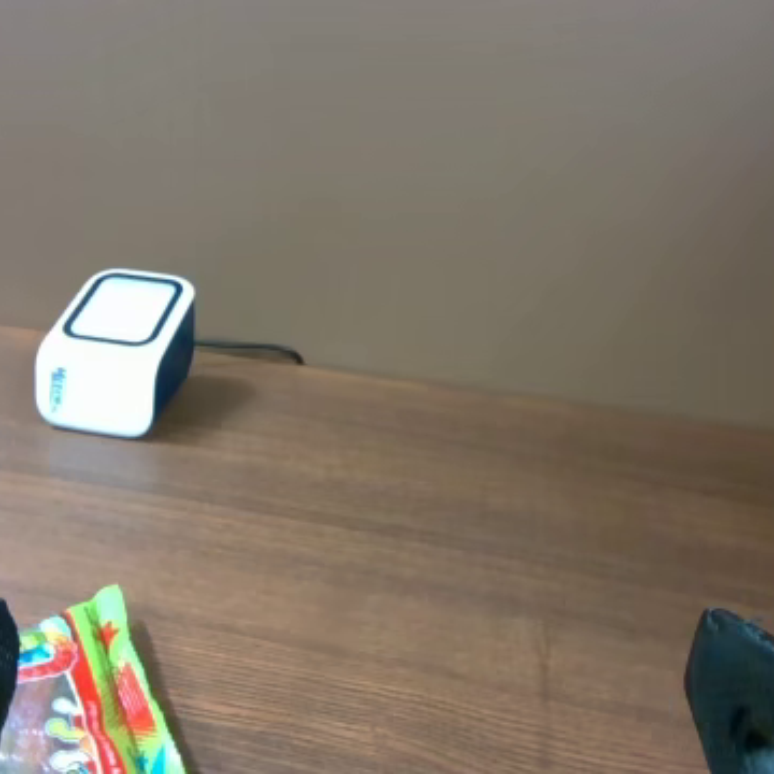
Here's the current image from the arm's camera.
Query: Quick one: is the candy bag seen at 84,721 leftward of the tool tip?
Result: yes
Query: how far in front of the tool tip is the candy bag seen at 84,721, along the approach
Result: For the fingertips to be even with the candy bag seen at 84,721, the arm must advance 11.0 centimetres.
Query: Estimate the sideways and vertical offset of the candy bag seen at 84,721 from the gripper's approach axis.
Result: The sideways and vertical offset from the gripper's axis to the candy bag seen at 84,721 is 10.0 centimetres to the left and 15.0 centimetres down.
